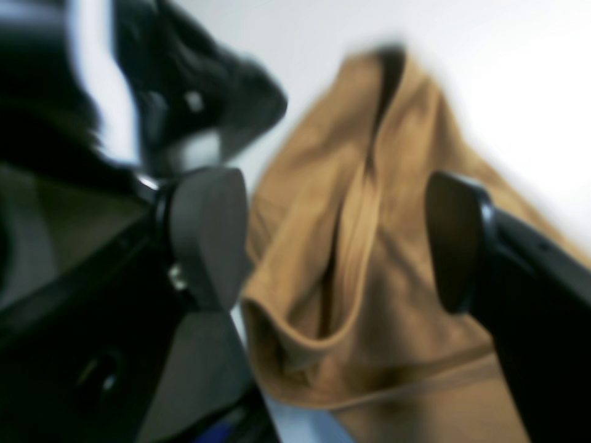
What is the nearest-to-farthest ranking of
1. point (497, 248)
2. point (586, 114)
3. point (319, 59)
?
point (497, 248), point (586, 114), point (319, 59)

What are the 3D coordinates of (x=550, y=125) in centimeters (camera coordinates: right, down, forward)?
(14.4, -5.5, 17.5)

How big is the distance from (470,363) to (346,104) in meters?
0.17

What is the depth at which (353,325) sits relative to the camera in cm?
20.5

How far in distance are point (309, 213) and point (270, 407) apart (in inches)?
5.14

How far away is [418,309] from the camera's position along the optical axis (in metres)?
0.19

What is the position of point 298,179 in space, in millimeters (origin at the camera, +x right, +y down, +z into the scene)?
(3, -28, 229)

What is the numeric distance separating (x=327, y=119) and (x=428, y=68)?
0.233 ft

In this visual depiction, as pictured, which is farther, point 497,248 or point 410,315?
point 410,315

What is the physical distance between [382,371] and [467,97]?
17.4cm

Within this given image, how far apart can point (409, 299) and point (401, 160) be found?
3.39 inches

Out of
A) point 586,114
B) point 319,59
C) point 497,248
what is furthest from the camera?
point 319,59

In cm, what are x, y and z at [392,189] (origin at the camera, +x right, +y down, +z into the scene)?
(6.2, -2.0, 20.8)

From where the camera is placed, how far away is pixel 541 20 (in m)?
0.18

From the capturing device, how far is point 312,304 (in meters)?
0.22

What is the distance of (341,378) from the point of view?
20.7 cm

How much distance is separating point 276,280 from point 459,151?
13.7 centimetres

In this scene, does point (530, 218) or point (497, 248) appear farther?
point (530, 218)

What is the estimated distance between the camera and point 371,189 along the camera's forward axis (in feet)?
0.70

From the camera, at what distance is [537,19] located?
18.2 centimetres

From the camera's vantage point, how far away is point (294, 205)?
223mm

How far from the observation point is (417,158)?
205 mm

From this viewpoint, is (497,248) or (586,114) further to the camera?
(586,114)
